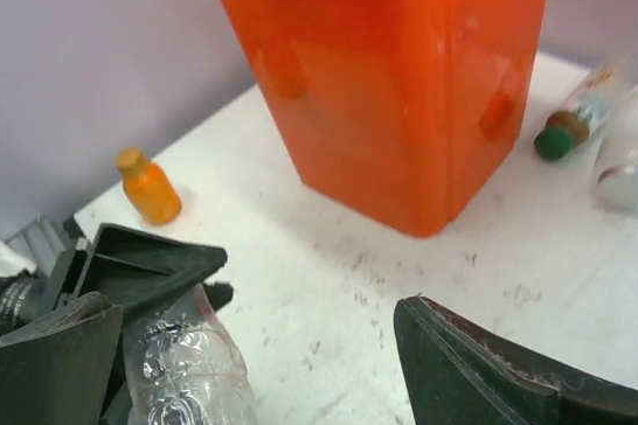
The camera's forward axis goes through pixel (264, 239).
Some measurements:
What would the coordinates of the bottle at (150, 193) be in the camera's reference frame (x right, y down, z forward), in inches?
-6.4, -2.6, 28.4
